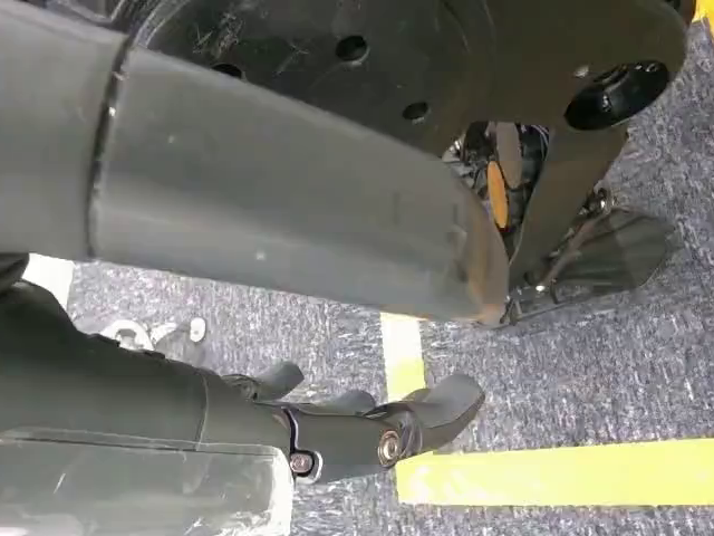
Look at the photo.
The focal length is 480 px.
From where the picture was taken, pixel (x=537, y=440) is about 615 mm away.
Comparing how far pixel (x=662, y=444) and pixel (x=508, y=331) are from the camera, the nearer is pixel (x=662, y=444).
In this photo, of pixel (x=571, y=462) and pixel (x=468, y=346), the one closer to the camera is pixel (x=571, y=462).
Pixel (x=702, y=420) has a depth from the camera of 525 mm.
